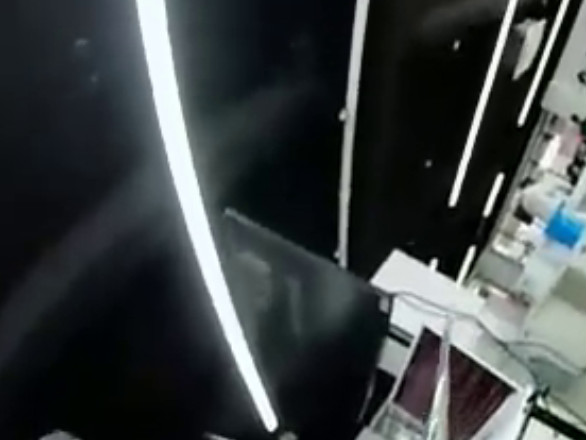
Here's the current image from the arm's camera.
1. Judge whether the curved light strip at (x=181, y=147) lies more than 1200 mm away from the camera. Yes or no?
yes
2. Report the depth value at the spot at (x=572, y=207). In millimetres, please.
1127 mm
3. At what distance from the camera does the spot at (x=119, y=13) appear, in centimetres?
181.5 cm
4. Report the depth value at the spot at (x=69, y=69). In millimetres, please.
1773 mm
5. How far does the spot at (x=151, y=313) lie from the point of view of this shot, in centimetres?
272.8 cm
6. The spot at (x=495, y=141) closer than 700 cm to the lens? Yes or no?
yes
